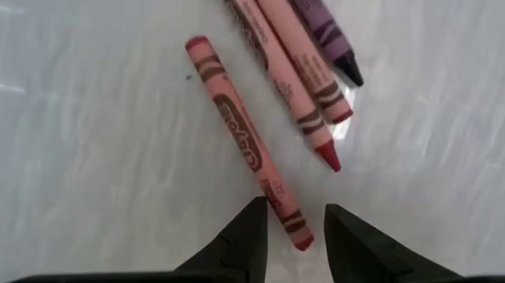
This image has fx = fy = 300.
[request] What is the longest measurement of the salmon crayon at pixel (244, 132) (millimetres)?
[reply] Roughly 85 mm.
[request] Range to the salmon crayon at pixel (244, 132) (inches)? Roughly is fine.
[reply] Around 4 in.
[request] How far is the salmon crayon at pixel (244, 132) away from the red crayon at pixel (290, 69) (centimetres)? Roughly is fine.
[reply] roughly 3 cm
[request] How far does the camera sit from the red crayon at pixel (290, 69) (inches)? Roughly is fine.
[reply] Close to 4 in.
